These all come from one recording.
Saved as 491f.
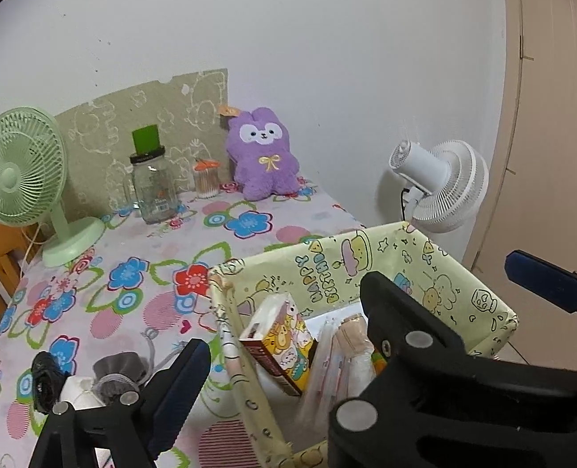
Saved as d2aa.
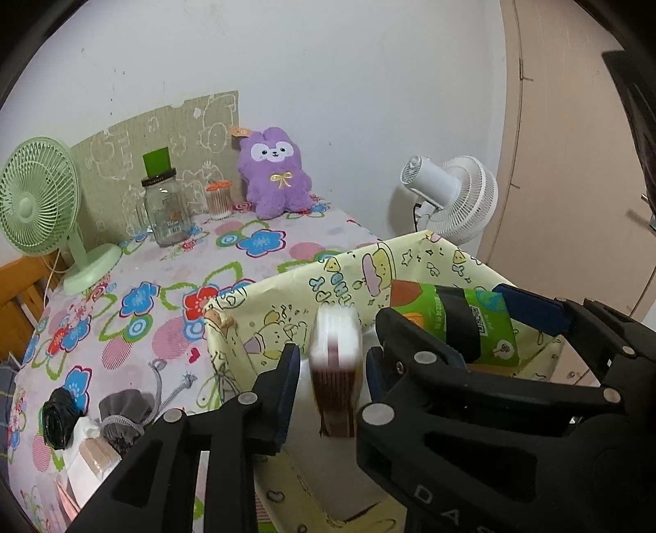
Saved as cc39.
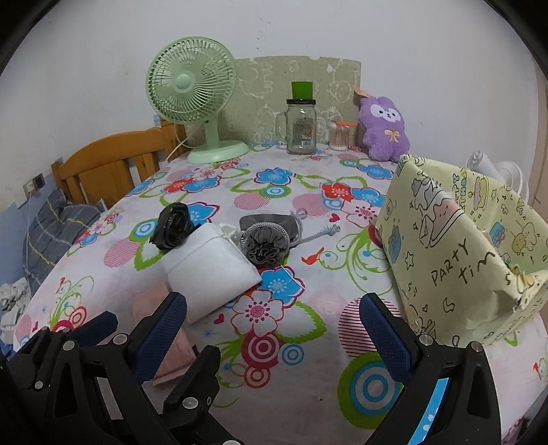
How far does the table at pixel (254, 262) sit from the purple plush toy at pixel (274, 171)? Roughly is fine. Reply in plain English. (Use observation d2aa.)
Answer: It comes to 21 cm.
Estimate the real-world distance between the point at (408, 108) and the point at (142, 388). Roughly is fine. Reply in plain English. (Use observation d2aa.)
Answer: About 88 cm.
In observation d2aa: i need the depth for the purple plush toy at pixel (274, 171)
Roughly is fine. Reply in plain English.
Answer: The depth is 45 cm.
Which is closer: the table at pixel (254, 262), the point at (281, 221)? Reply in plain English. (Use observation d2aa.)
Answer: The closer one is the table at pixel (254, 262).
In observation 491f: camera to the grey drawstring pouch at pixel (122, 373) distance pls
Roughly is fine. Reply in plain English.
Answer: Roughly 19 cm.
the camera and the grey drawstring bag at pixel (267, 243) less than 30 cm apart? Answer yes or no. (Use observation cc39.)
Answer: yes
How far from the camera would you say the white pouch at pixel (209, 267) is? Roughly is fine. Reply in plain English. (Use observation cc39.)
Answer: The white pouch at pixel (209, 267) sits about 17 cm away.
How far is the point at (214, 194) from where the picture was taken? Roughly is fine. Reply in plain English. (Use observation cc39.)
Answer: 33 cm, roughly.
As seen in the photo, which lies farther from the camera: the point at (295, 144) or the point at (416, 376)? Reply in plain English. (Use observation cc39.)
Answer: The point at (295, 144) is deeper.
